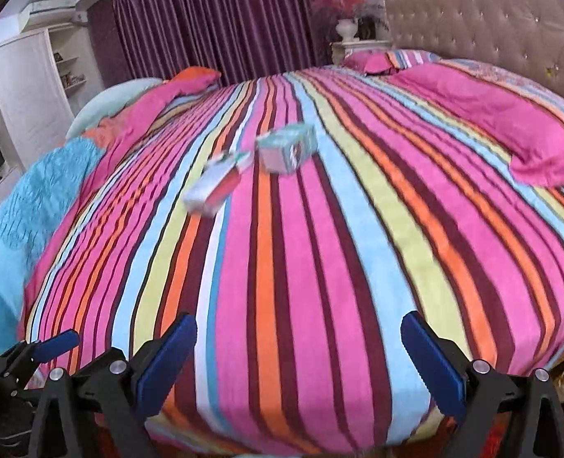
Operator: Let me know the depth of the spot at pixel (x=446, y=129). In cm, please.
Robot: 38.0
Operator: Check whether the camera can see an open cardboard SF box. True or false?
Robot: False
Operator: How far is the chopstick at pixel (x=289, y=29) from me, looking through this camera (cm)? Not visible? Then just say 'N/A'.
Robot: N/A
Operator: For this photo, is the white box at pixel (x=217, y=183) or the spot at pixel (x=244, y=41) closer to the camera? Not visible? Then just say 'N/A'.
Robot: white box at pixel (x=217, y=183)
